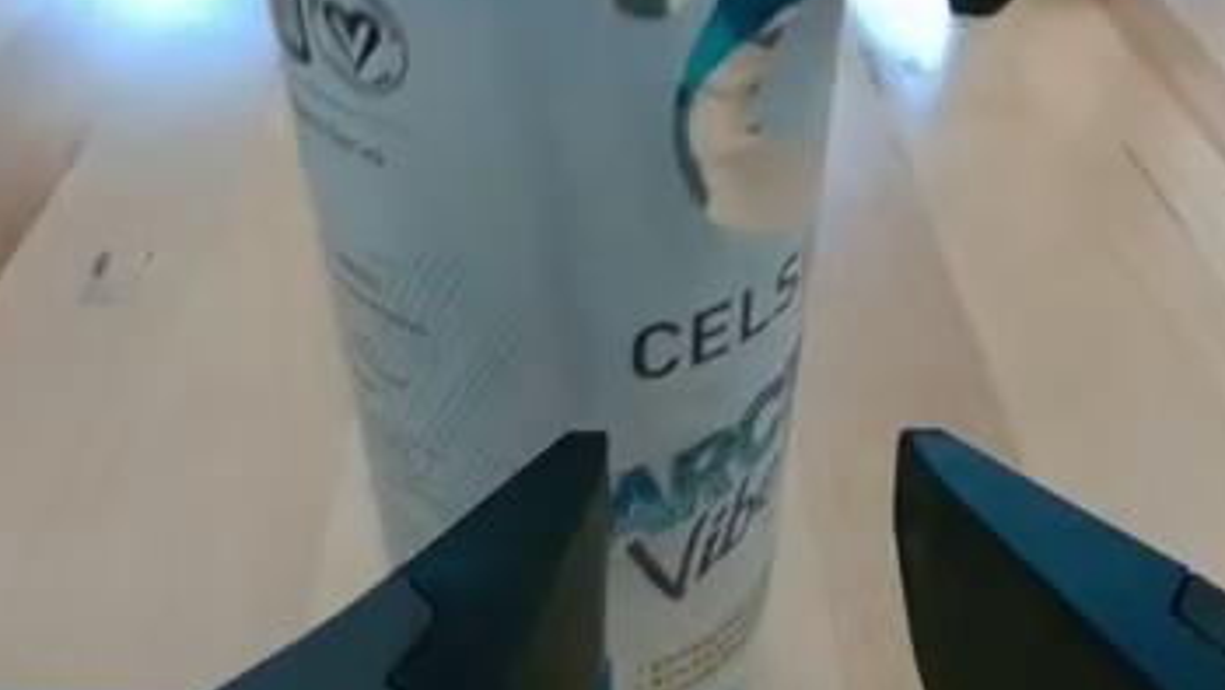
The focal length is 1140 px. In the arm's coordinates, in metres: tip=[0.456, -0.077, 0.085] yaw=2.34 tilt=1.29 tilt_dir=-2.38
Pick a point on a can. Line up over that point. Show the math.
Can: at (568, 162)
Spot straight below the gripper: below the image
Offset right in the image ≈ -0.018 m
Offset up in the image ≈ 0.007 m
Image right, in the arm's axes = (cos(yaw), sin(yaw)) = (cos(2.34), sin(2.34)) = (-0.696, 0.718)
Image up, in the arm's axes = (-sin(yaw), cos(yaw)) = (-0.718, -0.696)
Move = offset right × image right + offset up × image up = -0.018 × (-0.696, 0.718) + 0.007 × (-0.718, -0.696) = (0.008, -0.018) m
Goal = tip + move = (0.456, -0.077) + (0.008, -0.018) = (0.464, -0.095) m
Length of the move = √(0.008² + (-0.018)²) = 0.01970 m
Lined up already (within 0.02 m)? 0.01970 < 0.02, so yes
